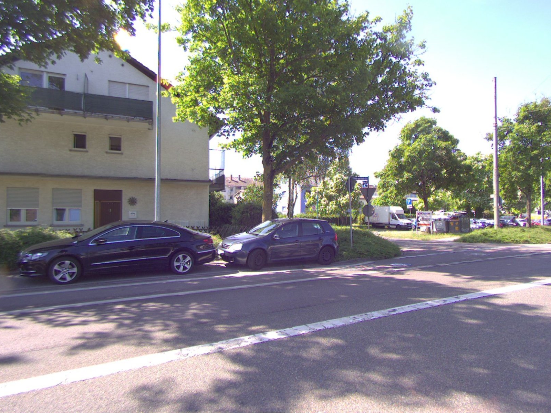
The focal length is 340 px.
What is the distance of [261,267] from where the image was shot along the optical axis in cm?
1016

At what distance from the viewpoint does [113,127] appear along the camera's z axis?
17.5 meters

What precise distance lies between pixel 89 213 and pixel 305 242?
1196 cm

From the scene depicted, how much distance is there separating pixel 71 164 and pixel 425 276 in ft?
54.4

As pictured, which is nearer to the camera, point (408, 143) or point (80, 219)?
point (80, 219)

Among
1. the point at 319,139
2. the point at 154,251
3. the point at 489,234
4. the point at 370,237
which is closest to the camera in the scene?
the point at 154,251

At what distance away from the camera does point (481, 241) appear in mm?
19469

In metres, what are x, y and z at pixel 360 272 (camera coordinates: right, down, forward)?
(2.24, 1.68, 8.94)

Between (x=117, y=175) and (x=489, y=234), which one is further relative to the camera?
(x=489, y=234)

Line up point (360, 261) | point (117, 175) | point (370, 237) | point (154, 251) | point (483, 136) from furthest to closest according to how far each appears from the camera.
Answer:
point (483, 136) → point (117, 175) → point (370, 237) → point (360, 261) → point (154, 251)

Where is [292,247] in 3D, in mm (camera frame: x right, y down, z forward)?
(563, 1268, 10839)

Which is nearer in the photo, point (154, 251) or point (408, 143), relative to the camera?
point (154, 251)

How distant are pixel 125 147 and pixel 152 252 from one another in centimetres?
1087

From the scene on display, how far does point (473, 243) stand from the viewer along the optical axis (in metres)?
18.2

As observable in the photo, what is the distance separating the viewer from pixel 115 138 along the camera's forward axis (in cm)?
1952

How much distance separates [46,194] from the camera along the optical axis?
16.4 meters

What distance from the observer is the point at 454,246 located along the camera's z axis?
16.6m

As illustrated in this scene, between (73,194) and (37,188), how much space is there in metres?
1.51

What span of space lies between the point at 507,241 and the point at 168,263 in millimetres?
19803

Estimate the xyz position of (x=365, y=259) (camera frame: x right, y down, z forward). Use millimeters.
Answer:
(3277, 1838, 12258)

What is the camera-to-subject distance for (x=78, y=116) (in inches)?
642

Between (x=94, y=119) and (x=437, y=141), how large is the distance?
77.5 ft

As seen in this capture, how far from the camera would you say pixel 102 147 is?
56.7 feet
